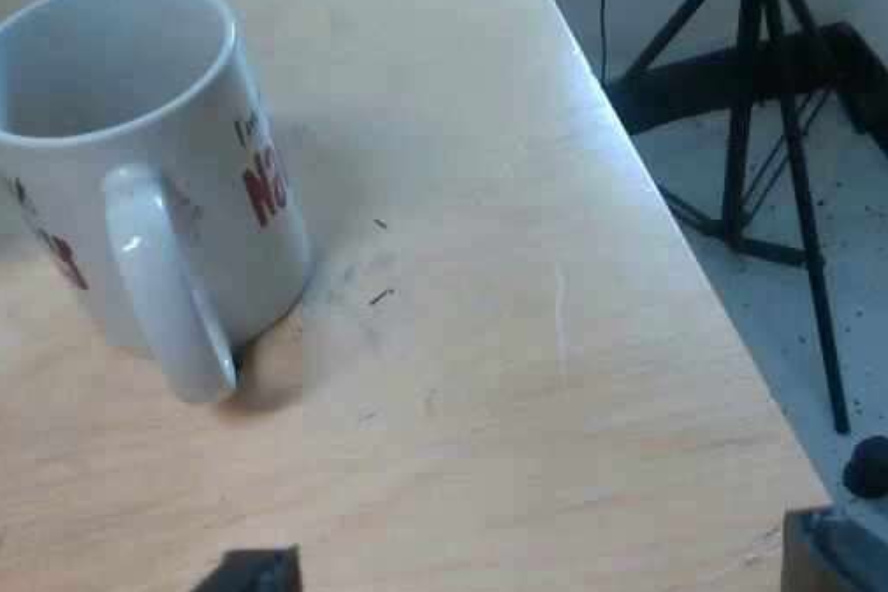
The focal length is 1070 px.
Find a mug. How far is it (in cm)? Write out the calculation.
Pixel: (262, 231)
Endpoints: (49, 250), (265, 114)
Size in the image = sqrt((265 - 49)**2 + (250 - 114)**2) = 255 px
Physical size ~ 7.7 cm
Depth = focal length * physical size / size in the image = 1070 * 7.7 / 255 = 32.3 cm
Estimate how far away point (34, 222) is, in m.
0.323
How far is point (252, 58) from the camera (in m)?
0.468
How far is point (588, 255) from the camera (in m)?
0.377
